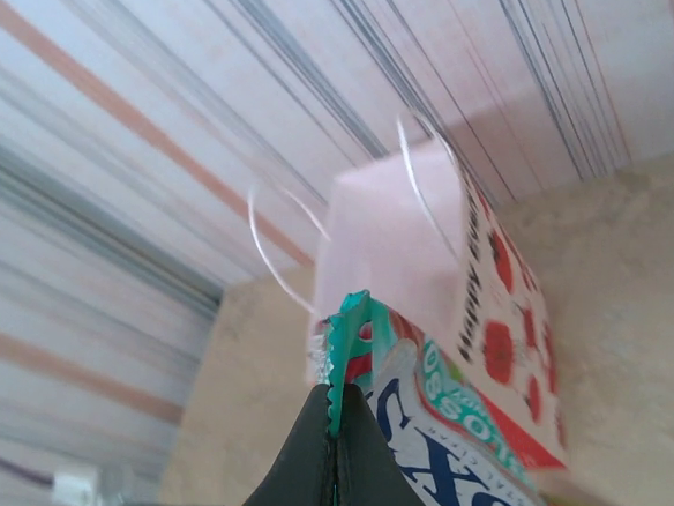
From the camera's viewpoint, the farther of point x=6, y=394 and point x=319, y=110 is point x=6, y=394.
From the camera's viewpoint, the farther of point x=669, y=313 and point x=518, y=101 is point x=518, y=101.
From the camera's viewpoint, the farther of point x=194, y=56 and point x=267, y=207 is point x=267, y=207.
Straight-line distance, point x=319, y=110 to point x=194, y=56: 161mm.
From the lens, point x=407, y=92 is about 529mm away.
Measured point to point, point x=407, y=92 and point x=6, y=394 are 746mm apart.
Straight-line distance, point x=669, y=313 to point x=518, y=101: 268mm.
